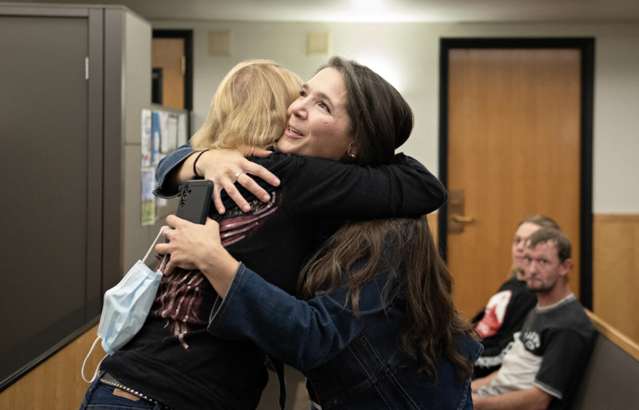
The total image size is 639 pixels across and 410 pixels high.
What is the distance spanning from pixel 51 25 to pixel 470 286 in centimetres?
368

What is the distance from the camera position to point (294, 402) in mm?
2277

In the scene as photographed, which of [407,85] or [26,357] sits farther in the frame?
[407,85]

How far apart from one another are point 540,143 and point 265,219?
422cm

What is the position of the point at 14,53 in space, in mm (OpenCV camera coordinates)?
(-1269, -630, 2434)

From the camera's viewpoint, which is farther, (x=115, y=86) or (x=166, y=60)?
(x=166, y=60)

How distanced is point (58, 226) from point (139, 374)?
5.43ft

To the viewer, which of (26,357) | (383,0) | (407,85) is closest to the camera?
(26,357)

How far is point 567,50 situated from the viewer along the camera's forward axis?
481 cm

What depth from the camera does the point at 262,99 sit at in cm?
129

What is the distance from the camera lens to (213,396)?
1079mm

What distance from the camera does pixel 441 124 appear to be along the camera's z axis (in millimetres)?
4754

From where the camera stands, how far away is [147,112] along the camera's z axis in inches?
109

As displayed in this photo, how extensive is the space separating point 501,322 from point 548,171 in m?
2.54

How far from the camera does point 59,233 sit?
8.16 ft

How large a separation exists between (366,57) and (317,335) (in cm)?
398

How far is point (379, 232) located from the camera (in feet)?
4.00

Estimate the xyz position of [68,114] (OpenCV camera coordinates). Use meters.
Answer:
(-1.06, -0.38, 2.46)

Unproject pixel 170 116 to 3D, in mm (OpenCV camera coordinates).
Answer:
(-926, -548, 3629)

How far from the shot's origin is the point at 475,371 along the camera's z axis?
2.68 metres

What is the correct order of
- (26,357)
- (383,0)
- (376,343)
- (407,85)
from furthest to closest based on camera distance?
(407,85)
(383,0)
(26,357)
(376,343)

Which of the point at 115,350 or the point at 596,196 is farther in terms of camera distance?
the point at 596,196

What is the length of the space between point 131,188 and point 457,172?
119 inches
